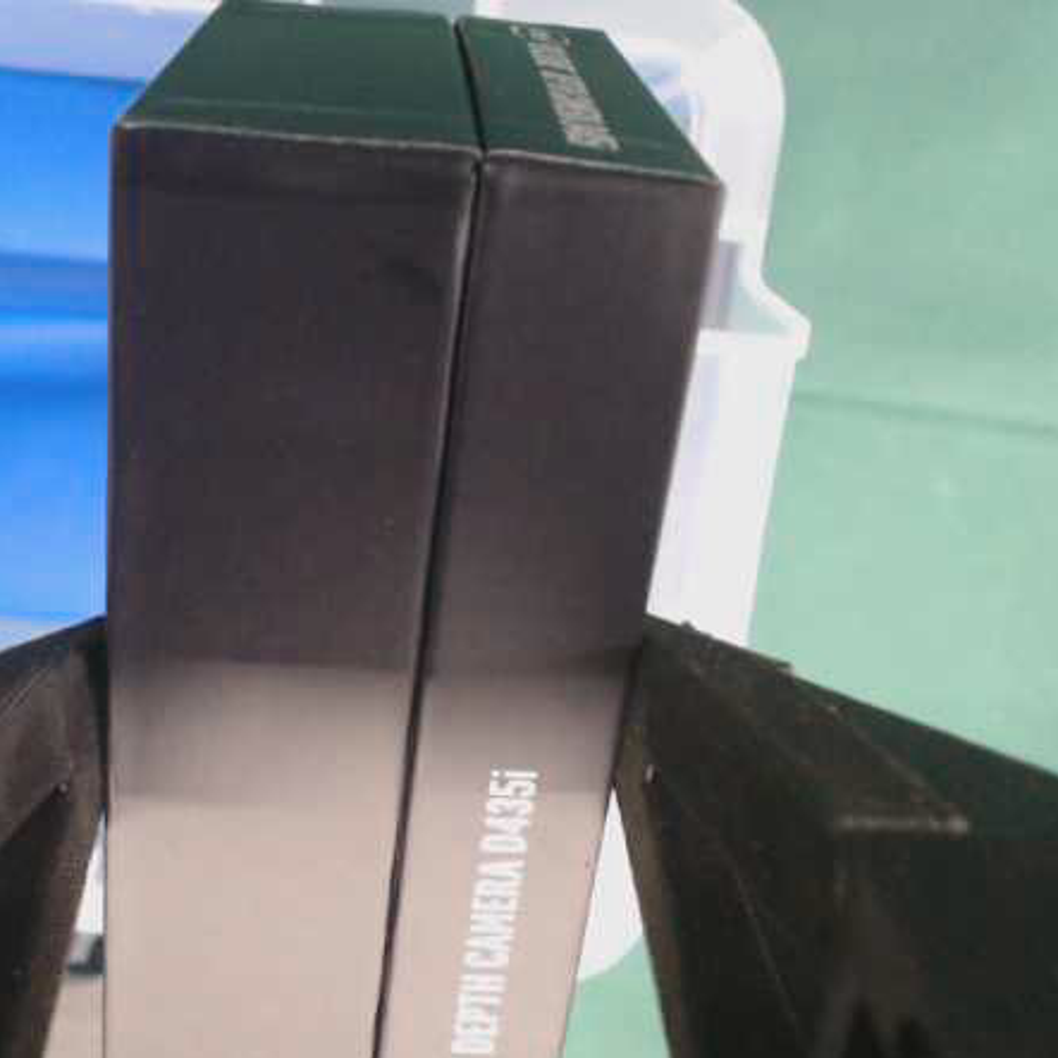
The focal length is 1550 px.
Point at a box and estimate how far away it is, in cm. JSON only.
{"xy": [411, 359], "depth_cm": 12.1}
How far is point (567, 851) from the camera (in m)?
0.152
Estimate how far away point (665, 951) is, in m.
0.133
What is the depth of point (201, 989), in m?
0.162
